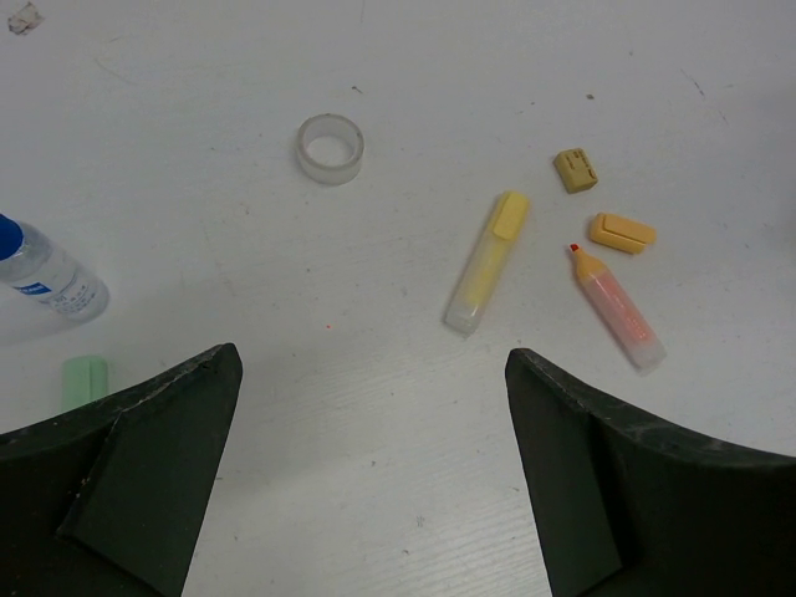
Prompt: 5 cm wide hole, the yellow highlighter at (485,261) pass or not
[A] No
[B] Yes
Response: B

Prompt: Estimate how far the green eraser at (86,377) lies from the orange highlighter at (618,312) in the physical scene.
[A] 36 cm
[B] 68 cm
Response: A

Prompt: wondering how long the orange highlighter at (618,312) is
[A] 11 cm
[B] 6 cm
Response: A

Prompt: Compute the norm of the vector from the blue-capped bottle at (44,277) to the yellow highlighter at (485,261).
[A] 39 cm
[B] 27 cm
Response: B

